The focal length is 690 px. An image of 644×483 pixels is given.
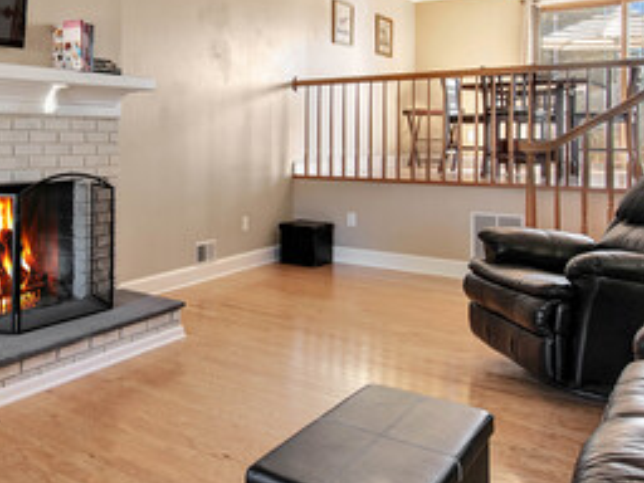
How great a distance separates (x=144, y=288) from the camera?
459 cm

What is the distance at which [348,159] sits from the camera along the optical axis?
709cm

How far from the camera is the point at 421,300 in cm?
501

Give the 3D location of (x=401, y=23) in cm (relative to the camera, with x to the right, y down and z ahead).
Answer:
(91, -268, 874)

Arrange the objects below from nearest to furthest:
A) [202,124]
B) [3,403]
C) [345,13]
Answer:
[3,403] < [202,124] < [345,13]

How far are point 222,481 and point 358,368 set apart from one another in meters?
1.30

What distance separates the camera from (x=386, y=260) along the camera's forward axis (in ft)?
20.1

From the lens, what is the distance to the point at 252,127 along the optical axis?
18.8ft

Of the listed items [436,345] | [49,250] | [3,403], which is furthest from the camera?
[436,345]

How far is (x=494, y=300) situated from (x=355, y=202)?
9.10ft

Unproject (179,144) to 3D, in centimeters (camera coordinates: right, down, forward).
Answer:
(-101, -69, 483)

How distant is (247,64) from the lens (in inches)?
220

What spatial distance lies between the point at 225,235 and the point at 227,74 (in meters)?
1.26

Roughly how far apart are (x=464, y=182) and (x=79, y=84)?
346 centimetres

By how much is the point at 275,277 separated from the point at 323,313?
1.04 meters

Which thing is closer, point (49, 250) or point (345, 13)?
point (49, 250)

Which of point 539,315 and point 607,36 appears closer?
point 539,315

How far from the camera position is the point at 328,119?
6.41 metres

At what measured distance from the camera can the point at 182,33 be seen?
476 centimetres

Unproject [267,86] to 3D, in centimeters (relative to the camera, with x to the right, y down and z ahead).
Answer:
(-47, -133, 590)

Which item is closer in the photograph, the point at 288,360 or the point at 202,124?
the point at 288,360

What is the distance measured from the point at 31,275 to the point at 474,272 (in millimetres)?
2164

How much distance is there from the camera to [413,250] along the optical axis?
6.03 m
